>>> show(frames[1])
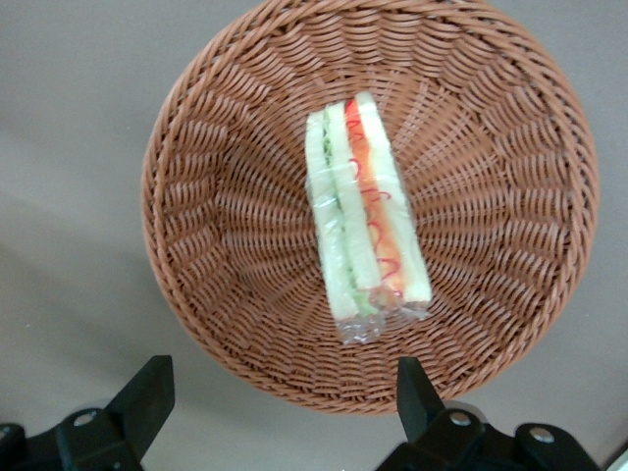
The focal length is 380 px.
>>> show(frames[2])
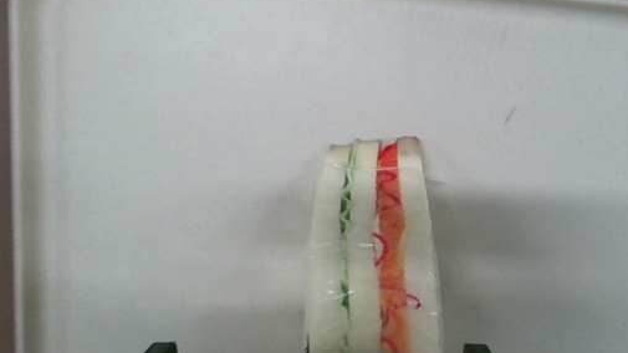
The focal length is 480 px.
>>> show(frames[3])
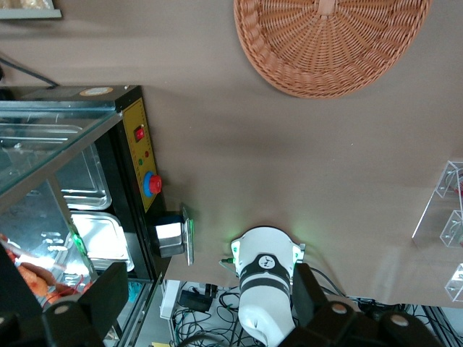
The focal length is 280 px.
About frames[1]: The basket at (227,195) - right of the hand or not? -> no
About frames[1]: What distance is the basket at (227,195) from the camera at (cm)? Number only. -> 29.5
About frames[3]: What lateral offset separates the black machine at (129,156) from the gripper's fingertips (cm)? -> left 18.4
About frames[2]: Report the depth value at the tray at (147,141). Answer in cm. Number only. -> 24.2
